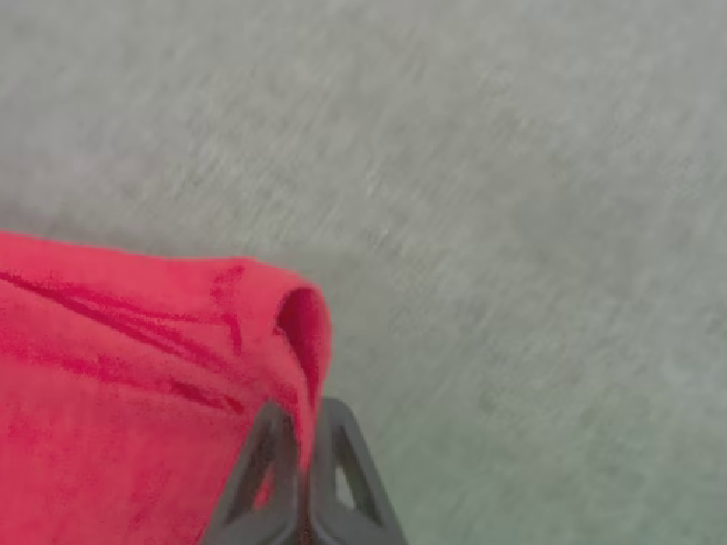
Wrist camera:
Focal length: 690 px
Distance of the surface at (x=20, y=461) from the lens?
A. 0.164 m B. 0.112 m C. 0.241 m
B. 0.112 m
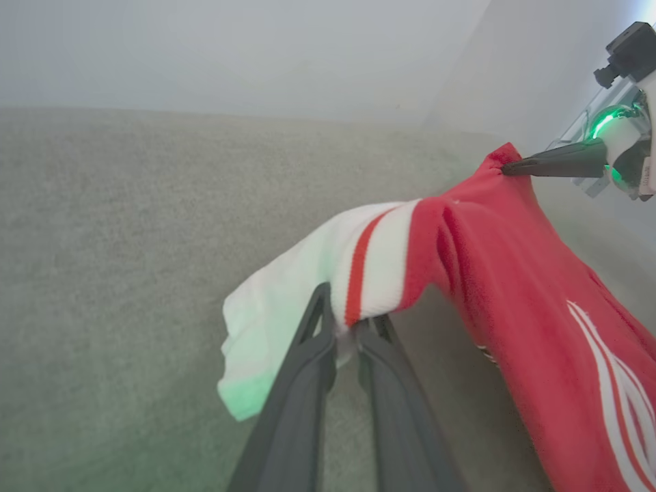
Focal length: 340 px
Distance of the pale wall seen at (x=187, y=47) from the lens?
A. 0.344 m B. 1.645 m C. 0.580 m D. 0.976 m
A. 0.344 m
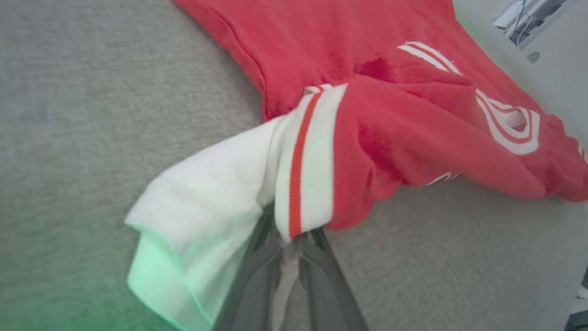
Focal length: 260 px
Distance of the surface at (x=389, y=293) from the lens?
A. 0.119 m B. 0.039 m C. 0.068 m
A. 0.119 m
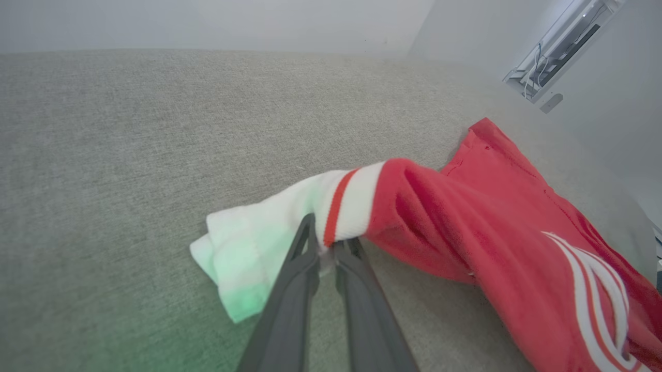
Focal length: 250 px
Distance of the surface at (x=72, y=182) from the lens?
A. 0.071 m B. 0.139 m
B. 0.139 m
